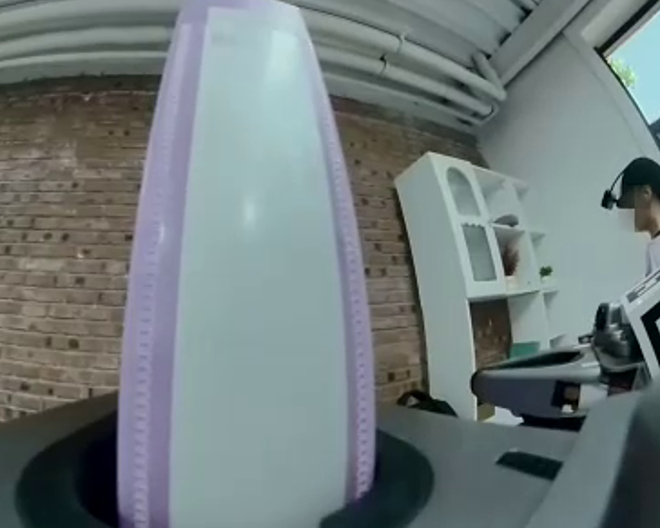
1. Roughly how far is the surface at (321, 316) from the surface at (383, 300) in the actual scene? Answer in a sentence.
The real-world distance between the surface at (321, 316) and the surface at (383, 300) is approximately 128.8 cm.
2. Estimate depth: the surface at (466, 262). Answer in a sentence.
Looking through the camera, the surface at (466, 262) is about 116.9 cm away.
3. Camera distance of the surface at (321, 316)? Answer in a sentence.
From the lens, the surface at (321, 316) is about 6.8 cm away.
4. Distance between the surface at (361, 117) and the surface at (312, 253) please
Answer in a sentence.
The Euclidean distance from the surface at (361, 117) to the surface at (312, 253) measures 184.4 cm.
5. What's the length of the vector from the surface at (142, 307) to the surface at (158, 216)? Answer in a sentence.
The segment joining the surface at (142, 307) and the surface at (158, 216) has a length of 2.2 cm.
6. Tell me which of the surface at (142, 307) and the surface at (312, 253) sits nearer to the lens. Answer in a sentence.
The nearer to the camera, of the surface at (142, 307) and the surface at (312, 253), is the surface at (142, 307).
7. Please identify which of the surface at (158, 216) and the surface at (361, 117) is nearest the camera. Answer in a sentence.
Comparing the surface at (158, 216) with the surface at (361, 117), the nearer to the camera is the surface at (158, 216).
